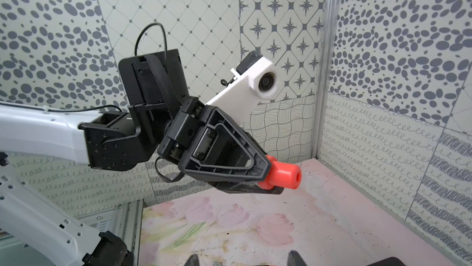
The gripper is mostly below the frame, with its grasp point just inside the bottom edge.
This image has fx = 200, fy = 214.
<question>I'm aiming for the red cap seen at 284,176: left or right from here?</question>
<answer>right</answer>
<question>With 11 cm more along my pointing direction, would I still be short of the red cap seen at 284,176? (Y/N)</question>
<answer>N</answer>
